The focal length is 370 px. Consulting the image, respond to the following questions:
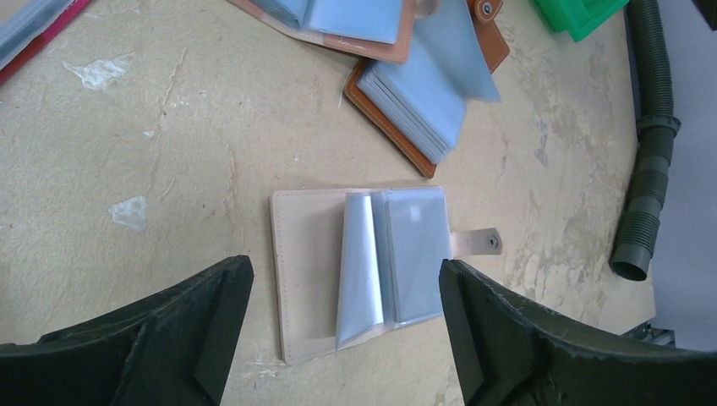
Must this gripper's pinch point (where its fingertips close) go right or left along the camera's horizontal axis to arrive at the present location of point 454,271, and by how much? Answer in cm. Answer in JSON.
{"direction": "right", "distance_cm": 3.9}

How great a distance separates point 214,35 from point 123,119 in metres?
0.073

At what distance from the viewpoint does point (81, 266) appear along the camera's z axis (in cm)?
16.7

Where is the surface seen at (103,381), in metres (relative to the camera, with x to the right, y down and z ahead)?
(-0.046, 0.031, 0.064)

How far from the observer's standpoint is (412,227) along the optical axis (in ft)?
0.874

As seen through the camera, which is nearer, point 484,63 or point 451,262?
point 451,262

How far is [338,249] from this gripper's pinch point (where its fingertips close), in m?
0.103

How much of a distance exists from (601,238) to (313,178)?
46.6cm

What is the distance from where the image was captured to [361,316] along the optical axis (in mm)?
240

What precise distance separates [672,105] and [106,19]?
821mm

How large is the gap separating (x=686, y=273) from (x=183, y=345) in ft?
2.705

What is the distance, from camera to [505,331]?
8.4cm

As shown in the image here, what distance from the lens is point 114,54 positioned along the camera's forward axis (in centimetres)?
18.1

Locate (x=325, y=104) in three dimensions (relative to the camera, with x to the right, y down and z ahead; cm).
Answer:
(-2.7, -7.0, 25.4)

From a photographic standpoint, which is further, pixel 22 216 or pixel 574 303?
pixel 574 303

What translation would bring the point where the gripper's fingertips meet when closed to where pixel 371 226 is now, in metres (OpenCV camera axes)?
(0.013, -0.010, 0.103)

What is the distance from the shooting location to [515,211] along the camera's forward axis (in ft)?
1.273

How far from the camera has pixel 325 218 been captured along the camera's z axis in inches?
9.70

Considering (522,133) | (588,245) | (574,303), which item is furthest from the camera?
(588,245)

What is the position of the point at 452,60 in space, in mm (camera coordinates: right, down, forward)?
(73, -117, 295)

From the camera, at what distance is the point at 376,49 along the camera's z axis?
24.6 cm

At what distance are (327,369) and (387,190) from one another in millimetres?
129

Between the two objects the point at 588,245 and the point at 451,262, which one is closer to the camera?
the point at 451,262

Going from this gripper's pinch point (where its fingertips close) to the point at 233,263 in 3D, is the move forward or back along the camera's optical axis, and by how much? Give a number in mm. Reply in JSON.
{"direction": "back", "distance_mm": 18}

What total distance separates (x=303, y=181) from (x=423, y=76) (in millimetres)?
130

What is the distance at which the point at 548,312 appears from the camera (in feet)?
0.292

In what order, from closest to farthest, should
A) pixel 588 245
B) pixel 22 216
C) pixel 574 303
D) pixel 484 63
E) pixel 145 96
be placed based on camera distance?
pixel 22 216 < pixel 145 96 < pixel 484 63 < pixel 574 303 < pixel 588 245
